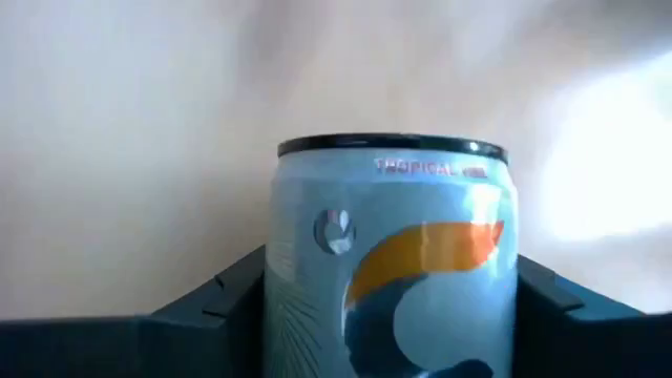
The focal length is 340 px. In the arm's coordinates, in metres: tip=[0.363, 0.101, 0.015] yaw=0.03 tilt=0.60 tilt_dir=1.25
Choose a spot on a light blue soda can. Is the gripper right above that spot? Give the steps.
Light blue soda can: pixel (391, 261)
Going straight down, the gripper lands at: (374, 246)
Gap right in the image ≈ -0.013 m (measured in the arm's xy plane; from this camera angle, the point appears right of the landing spot)
Gap up in the image ≈ -0.004 m
Image right, in the arm's axes = (cos(yaw), sin(yaw)) = (cos(0.03), sin(0.03)) = (1.000, 0.030)
Image up, in the arm's axes = (-sin(yaw), cos(yaw)) = (-0.030, 1.000)
Move = gap right × image right + gap up × image up = -0.013 × (1.000, 0.030) + (-0.004) × (-0.030, 1.000) = (-0.013, -0.004) m
New position = tip + move = (0.363, 0.101) + (-0.013, -0.004) = (0.350, 0.097) m
Length of the move = √((-0.013)² + (-0.004)²) = 0.014 m
Lined up (within 0.02 m)? 0.014 < 0.02, so yes
